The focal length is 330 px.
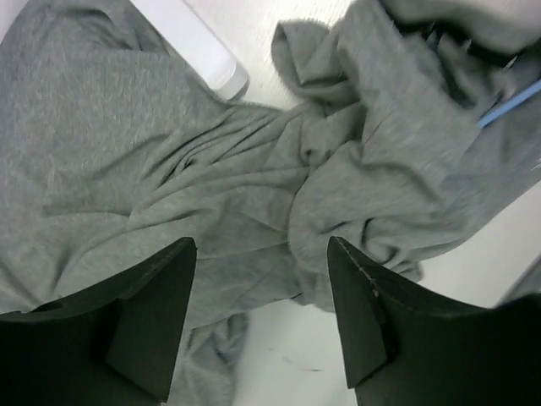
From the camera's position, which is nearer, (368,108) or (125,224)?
(368,108)

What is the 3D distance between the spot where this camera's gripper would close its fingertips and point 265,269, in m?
0.139

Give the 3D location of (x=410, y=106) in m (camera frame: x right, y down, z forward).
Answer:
(0.073, -0.053, 0.174)

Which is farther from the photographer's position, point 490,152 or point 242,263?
point 242,263

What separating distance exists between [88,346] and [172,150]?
8.43 inches

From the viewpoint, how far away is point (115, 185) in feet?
0.933

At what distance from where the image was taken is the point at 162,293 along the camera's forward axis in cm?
10.6

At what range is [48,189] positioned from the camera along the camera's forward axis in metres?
0.285

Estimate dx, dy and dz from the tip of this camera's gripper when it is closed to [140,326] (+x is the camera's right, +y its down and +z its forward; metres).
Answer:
(-0.030, 0.016, -0.060)

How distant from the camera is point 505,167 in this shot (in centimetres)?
24.7

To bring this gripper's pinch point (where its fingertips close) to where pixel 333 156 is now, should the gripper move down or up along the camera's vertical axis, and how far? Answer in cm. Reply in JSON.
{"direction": "up", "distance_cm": 5.1}

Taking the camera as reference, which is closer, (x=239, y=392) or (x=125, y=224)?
(x=125, y=224)

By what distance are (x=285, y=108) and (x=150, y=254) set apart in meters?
0.165

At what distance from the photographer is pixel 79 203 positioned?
0.951 ft

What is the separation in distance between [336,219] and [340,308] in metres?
0.097

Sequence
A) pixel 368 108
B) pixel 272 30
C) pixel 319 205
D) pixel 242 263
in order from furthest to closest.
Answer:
pixel 242 263, pixel 272 30, pixel 319 205, pixel 368 108

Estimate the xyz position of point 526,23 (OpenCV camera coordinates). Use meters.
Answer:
(0.187, -0.136, 0.242)

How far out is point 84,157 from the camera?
10.87 inches

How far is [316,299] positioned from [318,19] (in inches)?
8.68

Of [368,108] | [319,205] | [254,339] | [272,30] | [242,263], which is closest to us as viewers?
[368,108]

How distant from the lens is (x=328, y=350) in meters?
0.344

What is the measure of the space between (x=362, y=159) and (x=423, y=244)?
0.268 feet

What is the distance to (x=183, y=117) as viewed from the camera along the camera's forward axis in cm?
25.1

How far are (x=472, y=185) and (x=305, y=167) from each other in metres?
0.122

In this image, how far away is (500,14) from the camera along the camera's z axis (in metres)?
0.241

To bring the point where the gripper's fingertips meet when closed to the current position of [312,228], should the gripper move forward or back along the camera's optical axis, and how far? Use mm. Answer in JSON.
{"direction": "forward", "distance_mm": 73}

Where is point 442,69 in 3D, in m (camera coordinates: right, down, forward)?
(0.114, -0.092, 0.220)
